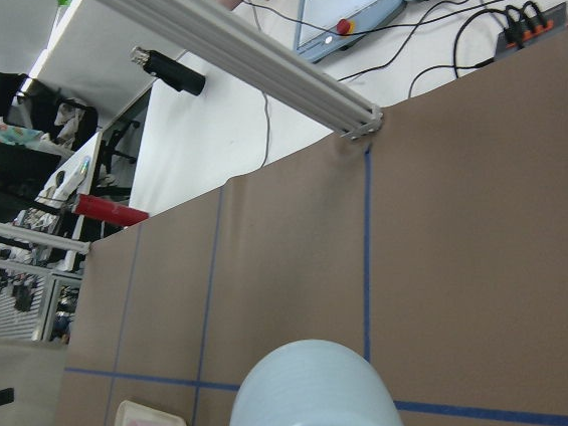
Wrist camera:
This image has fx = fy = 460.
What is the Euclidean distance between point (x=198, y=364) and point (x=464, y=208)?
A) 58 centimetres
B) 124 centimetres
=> A
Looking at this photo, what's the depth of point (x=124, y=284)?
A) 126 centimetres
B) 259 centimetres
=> A
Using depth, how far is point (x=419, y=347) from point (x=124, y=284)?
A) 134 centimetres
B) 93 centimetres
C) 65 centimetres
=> B
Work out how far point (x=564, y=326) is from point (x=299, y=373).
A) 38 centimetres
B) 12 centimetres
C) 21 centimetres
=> A
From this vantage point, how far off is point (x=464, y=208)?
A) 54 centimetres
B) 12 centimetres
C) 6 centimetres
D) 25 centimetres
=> A
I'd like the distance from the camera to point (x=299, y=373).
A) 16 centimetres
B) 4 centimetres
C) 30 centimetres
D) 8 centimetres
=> A
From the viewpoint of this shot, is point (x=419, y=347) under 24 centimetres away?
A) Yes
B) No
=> B
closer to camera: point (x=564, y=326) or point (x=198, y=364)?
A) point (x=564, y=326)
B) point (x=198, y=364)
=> A
